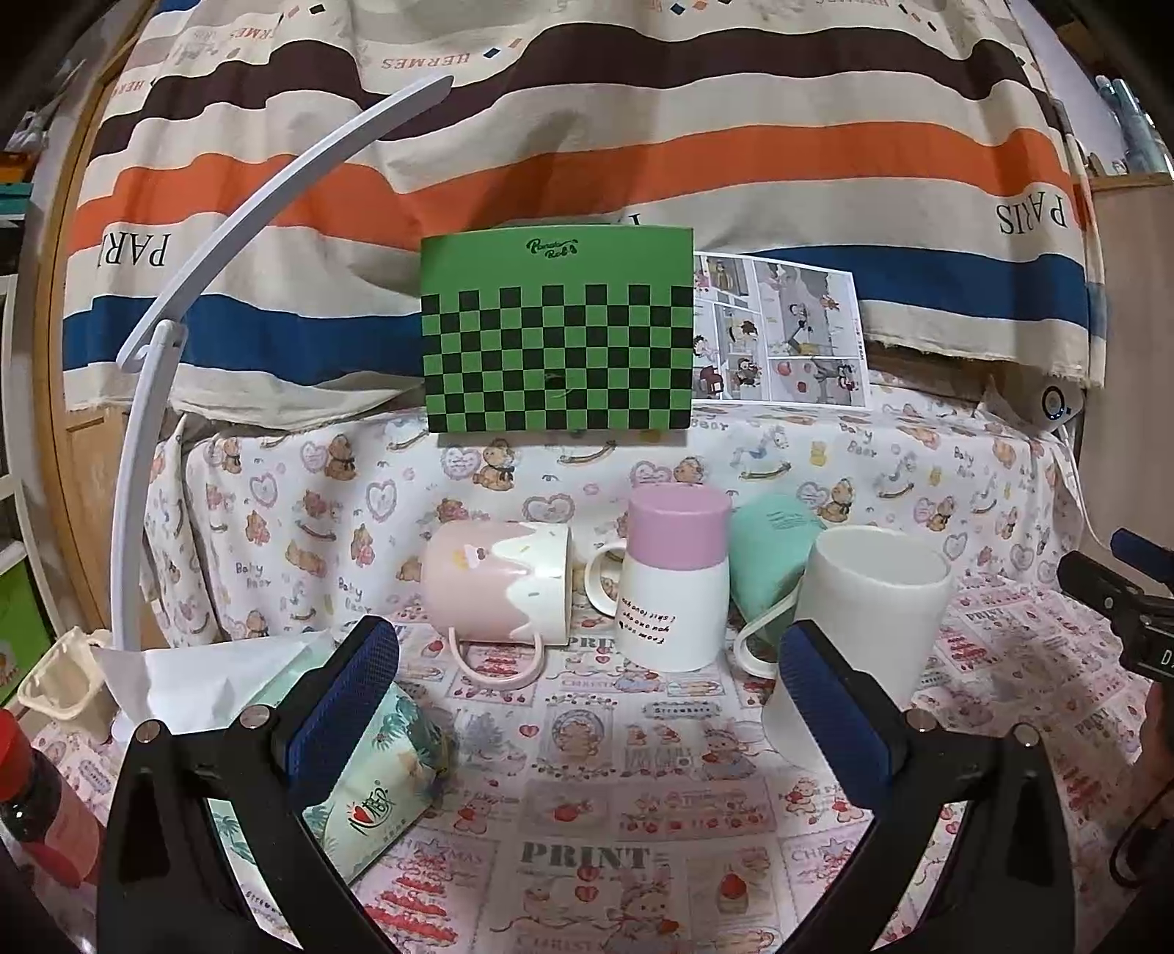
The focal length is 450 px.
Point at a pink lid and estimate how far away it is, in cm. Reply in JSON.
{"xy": [679, 525], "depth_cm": 24.7}
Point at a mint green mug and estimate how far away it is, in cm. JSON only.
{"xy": [772, 531], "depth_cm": 28.0}
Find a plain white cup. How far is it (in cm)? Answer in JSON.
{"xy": [878, 591], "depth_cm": 14.9}
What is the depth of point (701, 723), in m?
0.22
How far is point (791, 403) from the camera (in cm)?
39.1
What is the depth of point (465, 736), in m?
0.21
